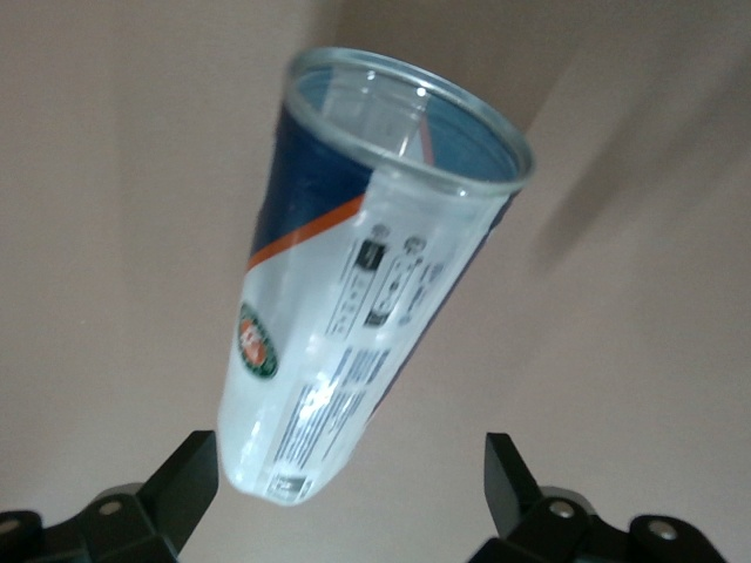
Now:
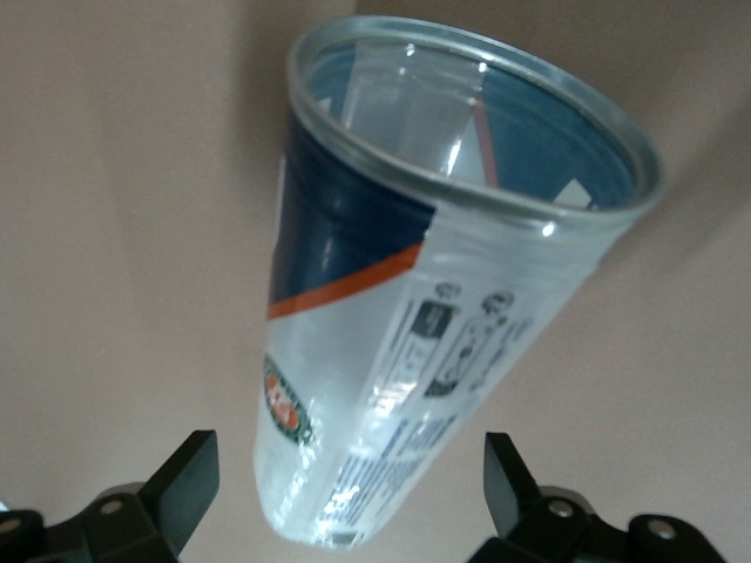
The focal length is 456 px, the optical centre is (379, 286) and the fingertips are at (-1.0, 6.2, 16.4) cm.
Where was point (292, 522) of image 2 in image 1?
[249, 468]
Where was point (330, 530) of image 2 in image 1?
[281, 474]
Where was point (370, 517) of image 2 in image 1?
[317, 460]
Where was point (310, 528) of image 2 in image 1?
[264, 473]
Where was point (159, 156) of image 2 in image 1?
[165, 143]
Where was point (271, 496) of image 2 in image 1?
[233, 446]
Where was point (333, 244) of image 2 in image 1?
[303, 197]
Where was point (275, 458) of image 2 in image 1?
[240, 401]
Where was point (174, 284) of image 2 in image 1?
[161, 257]
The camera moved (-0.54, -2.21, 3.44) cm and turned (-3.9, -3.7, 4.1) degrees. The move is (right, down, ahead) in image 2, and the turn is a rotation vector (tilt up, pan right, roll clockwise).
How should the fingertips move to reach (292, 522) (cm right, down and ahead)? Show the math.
Same point in image 1: (249, 468)
Lens distortion: small
Corrected for the turn = (249, 468) rotated by (3.9, 3.7, -4.1) degrees = (295, 438)
Disparity in y = 438 - 522 = -84 px
Pixels from centre = 438 - 286 = 152 px
Depth = (focal length * move down - pixels from centre * move ahead) / disparity = (456 * (-2.21) - 152 * 3.44) / (-84) = (-1007.76 - 522.88) / (-84) = -1530.64 / (-84) = 18.2 cm
Right of the camera = (x - centre x) * depth / focal length = (292 - 379) * 18.2 / 456 = -3.5 cm
Down from the camera = (y - centre y) * depth / focal length = (522 - 286) * 18.2 / 456 = 9.4 cm
Offset = (right, down, depth) - fingertips = (-3.5, 9.4, 18.2) - (-1.0, 6.2, 16.4) = (-2.5, 3.2, 1.8) cm
Is that point where the fingertips would close? no
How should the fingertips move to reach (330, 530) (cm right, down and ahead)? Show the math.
Same point in image 1: (281, 474)
Lens distortion: small
Corrected for the turn = (281, 474) rotated by (3.9, 3.7, -4.1) degrees = (326, 442)
Disparity in y = 442 - 530 = -88 px
Pixels from centre = 442 - 286 = 156 px
Depth = (focal length * move down - pixels from centre * move ahead) / disparity = (456 * (-2.21) - 156 * 3.44) / (-88) = (-1007.76 - 536.64) / (-88) = -1544.4 / (-88) = 17.6 cm
Right of the camera = (x - centre x) * depth / focal length = (330 - 379) * 17.6 / 456 = -1.9 cm
Down from the camera = (y - centre y) * depth / focal length = (530 - 286) * 17.6 / 456 = 9.4 cm
Offset = (right, down, depth) - fingertips = (-1.9, 9.4, 17.6) - (-1.0, 6.2, 16.4) = (-0.9, 3.2, 1.2) cm
Is that point where the fingertips would close? no
